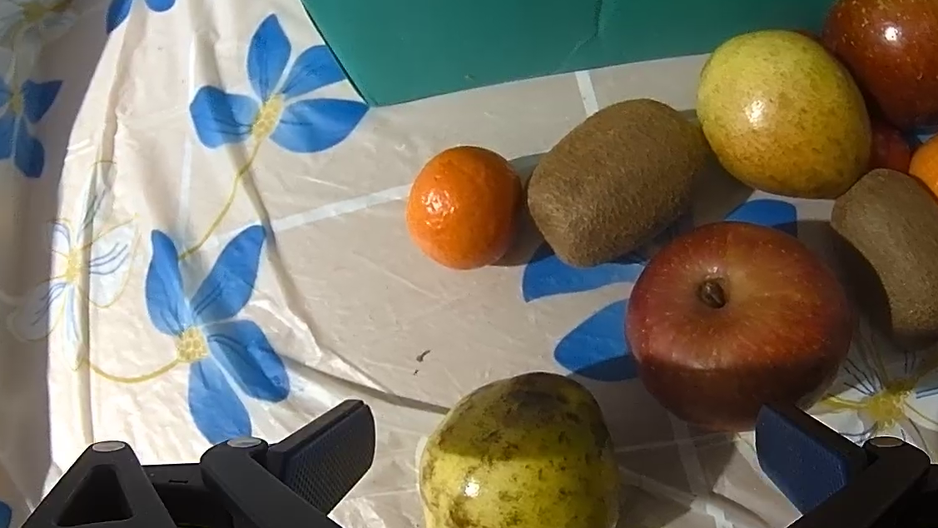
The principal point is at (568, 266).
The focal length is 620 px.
Report the vector from the camera to the speckled yellow pear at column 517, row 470 as three numbers in cm, with axes x right, y down, z forward. [-1.1, 5.6, 15.4]
What are the coordinates, in cm, of the kiwi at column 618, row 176 in a camera-centered frame with axes x right, y down, z forward? [1.9, -2.5, 20.1]
Hey, could you tell me where the dark red apple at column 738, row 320 sits relative to the gripper camera? Give me x, y, z in cm, with the axes defined as x right, y down, z forward. [4.9, 1.8, 16.6]
